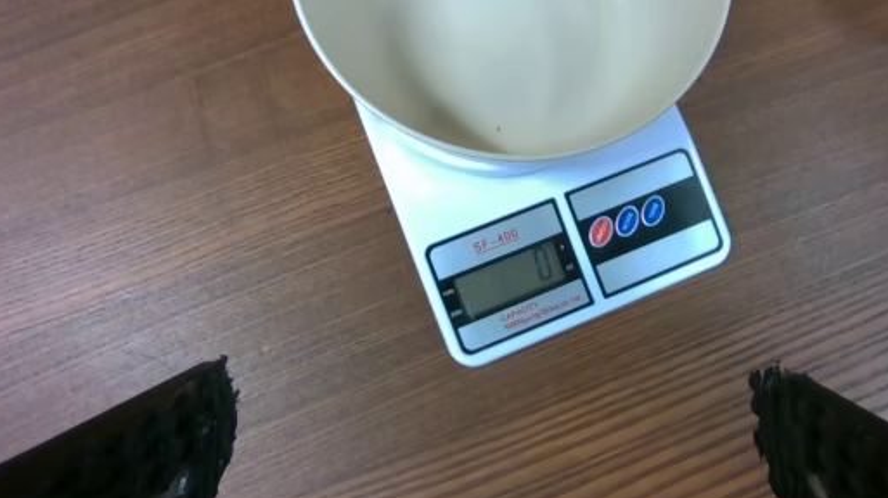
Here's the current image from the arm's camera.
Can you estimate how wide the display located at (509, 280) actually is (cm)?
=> The display located at (509, 280): about 2.1 cm.
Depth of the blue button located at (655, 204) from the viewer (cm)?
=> The camera is 28.0 cm from the blue button located at (655, 204).
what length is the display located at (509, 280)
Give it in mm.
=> Around 51 mm long.
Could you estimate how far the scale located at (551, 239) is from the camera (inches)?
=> 10.8 in or so.
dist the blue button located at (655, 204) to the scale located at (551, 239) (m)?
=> Somewhere around 0.055 m.
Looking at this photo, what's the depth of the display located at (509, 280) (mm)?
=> 270 mm.
